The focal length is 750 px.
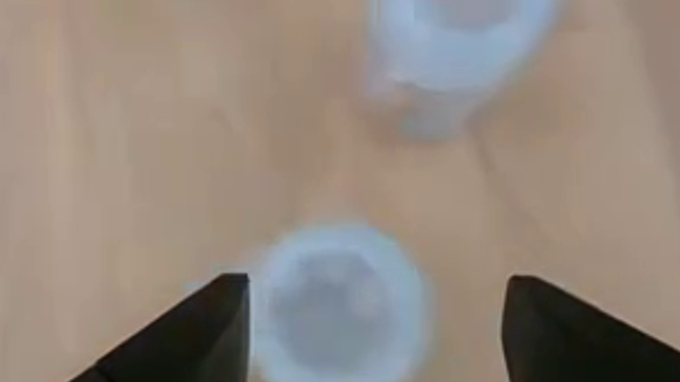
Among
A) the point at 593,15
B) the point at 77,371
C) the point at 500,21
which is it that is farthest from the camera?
the point at 593,15

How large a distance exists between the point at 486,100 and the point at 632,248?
53 millimetres

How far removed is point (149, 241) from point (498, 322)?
8.9 cm

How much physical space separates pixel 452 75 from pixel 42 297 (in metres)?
0.113

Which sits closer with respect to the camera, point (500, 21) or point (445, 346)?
point (500, 21)

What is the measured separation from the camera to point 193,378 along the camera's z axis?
0.246 feet

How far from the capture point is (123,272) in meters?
0.182

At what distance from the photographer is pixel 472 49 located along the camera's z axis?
132mm

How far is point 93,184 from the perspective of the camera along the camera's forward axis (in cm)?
18.5

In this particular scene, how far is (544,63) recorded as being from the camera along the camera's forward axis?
199mm

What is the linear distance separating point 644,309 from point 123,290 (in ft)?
0.425

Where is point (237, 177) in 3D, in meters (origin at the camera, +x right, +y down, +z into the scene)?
(-0.026, -0.003, 0.188)

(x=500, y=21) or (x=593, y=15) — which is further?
(x=593, y=15)

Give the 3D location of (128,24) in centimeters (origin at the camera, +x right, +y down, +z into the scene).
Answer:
(-5.5, -4.3, 19.2)

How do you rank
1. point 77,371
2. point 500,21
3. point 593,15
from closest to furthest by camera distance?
1. point 500,21
2. point 77,371
3. point 593,15

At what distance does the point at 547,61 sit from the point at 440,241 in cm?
5.6

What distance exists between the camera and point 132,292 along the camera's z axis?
18.2 cm

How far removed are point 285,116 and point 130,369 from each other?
0.401 ft

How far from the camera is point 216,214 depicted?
0.610 ft

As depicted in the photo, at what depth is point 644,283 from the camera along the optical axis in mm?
192

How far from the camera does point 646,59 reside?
0.201 m

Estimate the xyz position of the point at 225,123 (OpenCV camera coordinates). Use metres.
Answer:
(-0.029, -0.017, 0.190)

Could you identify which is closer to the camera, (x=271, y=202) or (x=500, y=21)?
(x=500, y=21)
